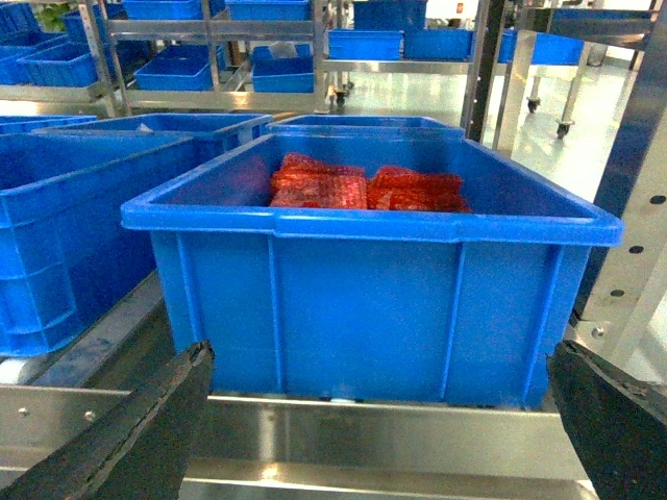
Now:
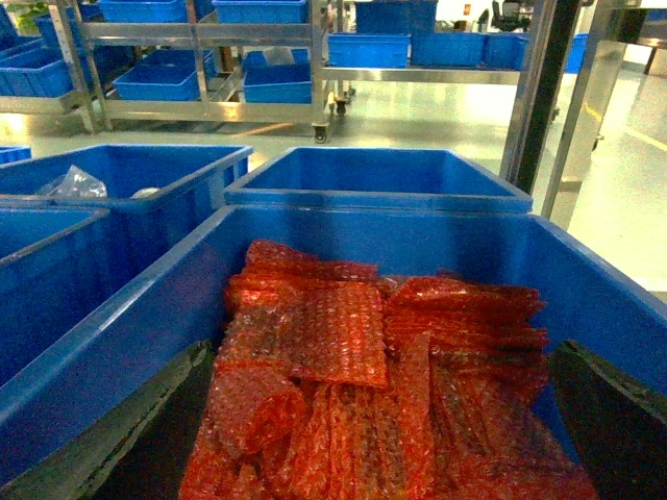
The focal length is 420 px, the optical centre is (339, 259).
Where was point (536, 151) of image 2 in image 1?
[484, 111]
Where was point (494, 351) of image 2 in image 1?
[432, 207]
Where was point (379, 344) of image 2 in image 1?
[364, 197]
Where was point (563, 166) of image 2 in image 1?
[503, 121]
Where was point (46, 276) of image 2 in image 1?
[167, 164]
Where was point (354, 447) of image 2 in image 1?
hidden
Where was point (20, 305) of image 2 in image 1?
[157, 176]
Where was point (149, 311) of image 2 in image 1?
[243, 162]
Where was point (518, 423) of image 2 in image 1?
hidden
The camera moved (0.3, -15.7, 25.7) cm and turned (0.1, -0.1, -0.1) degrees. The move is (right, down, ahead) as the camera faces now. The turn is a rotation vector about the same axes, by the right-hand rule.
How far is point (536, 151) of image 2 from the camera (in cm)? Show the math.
Same point in image 1: (484, 111)
Lens distortion: small
Without the rotation = (484, 111) rotated by (-0.1, 0.1, 0.1) degrees = (485, 112)
Disparity in x = 485 - 536 = -51 px
Pixels from centre = 485 - 339 = 146 px
Depth = (focal length * move right - pixels from centre * move ahead) / disparity = (420 * 0.3 - 146 * 25.7) / (-51) = (126 - 3752.2) / (-51) = -3626.2 / (-51) = 71.1 cm
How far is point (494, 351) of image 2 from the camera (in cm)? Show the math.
Same point in image 1: (432, 207)
Lens distortion: small
Without the rotation = (432, 207) rotated by (-0.1, 0.1, 0.1) degrees = (433, 208)
Disparity in y = 208 - 351 = -143 px
Pixels from centre = 208 - 259 = -51 px
Depth = (focal length * move down - pixels from centre * move ahead) / disparity = (420 * (-15.7) - (-51) * 25.7) / (-143) = (-6594 - (-1310.7)) / (-143) = -5283.3 / (-143) = 36.9 cm
